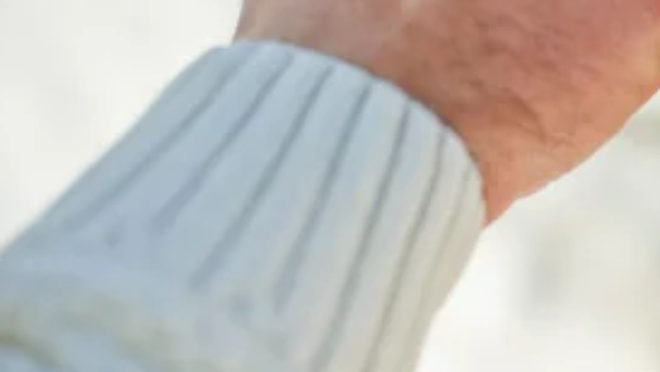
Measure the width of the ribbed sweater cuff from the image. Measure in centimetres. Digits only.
9.3

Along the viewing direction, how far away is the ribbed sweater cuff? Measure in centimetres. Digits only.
57.5

